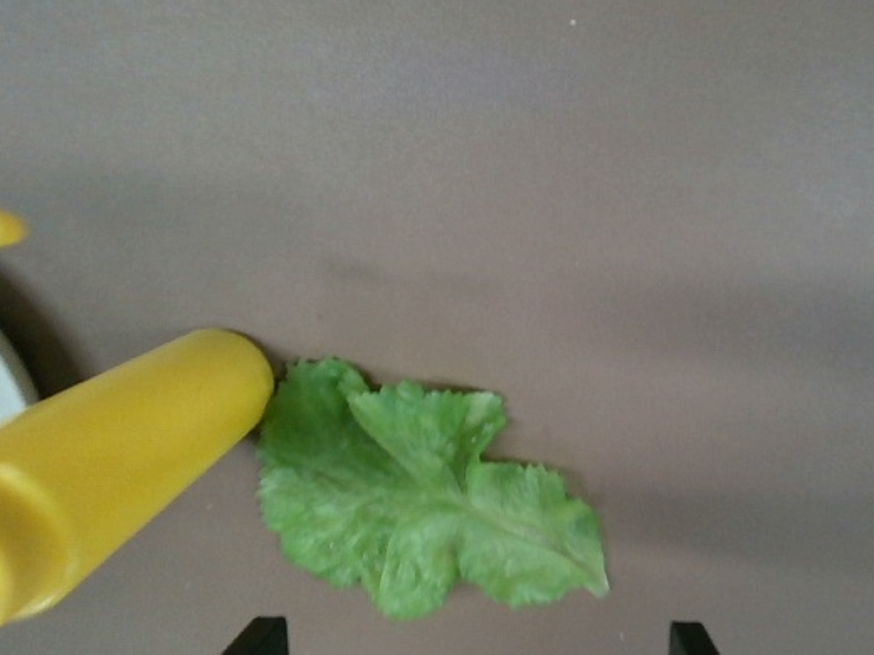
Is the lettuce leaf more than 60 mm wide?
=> yes
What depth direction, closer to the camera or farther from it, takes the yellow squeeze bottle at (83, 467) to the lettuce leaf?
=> farther
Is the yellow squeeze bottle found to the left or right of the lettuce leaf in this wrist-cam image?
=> left
